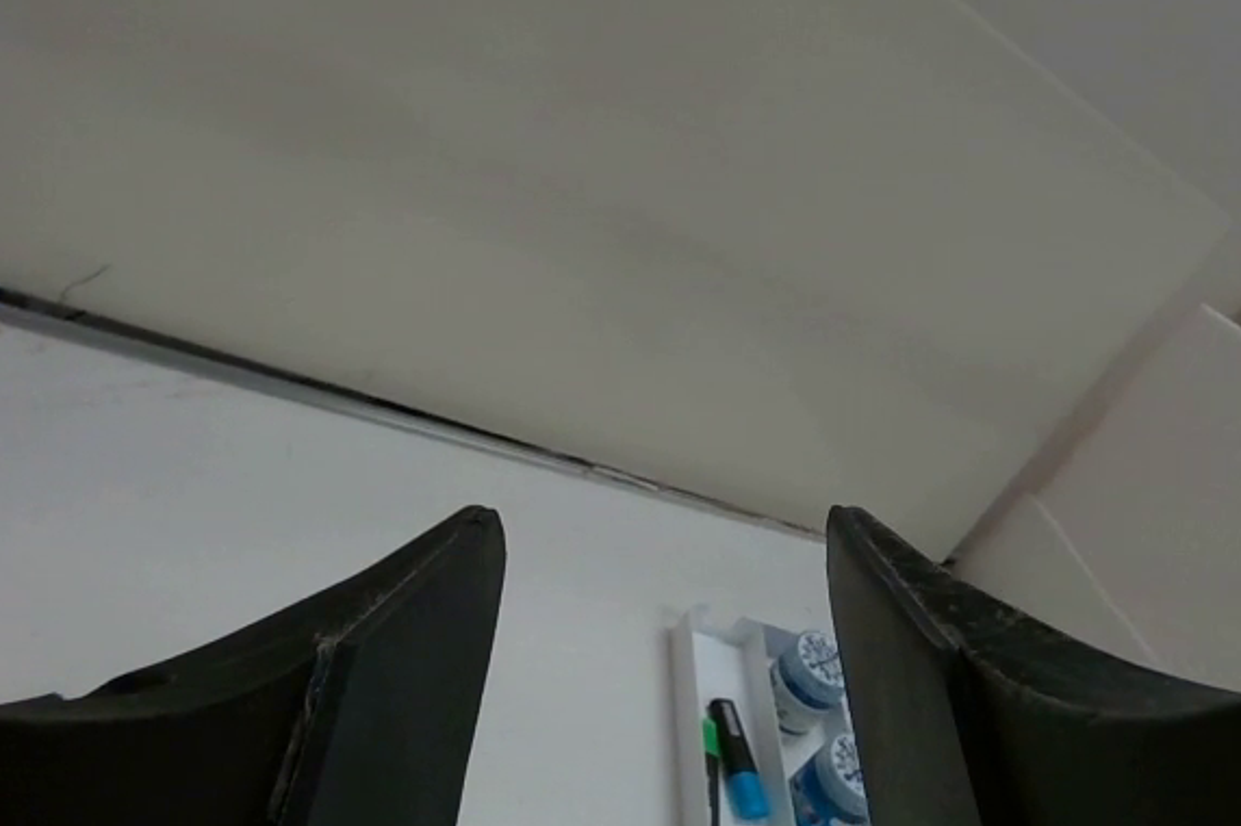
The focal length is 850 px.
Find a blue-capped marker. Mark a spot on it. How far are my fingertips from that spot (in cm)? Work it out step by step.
Where the fingertips would meet: at (662, 521), depth: about 14.9 cm
Blue-capped marker: at (740, 768), depth: about 67.9 cm
Forward = object depth - fingertip depth = 67.9 - 14.9 = 53.0 cm
Right of the fingertips: about 4.2 cm
Down from the fingertips: about 25.7 cm
Total distance = sqrt(forward^2 + right^2 + down^2) = sqrt(53.0^2 + 4.2^2 + 25.7^2) = 59.1 cm
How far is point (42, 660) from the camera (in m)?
0.489
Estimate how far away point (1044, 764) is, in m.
0.055
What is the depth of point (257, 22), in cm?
60.4
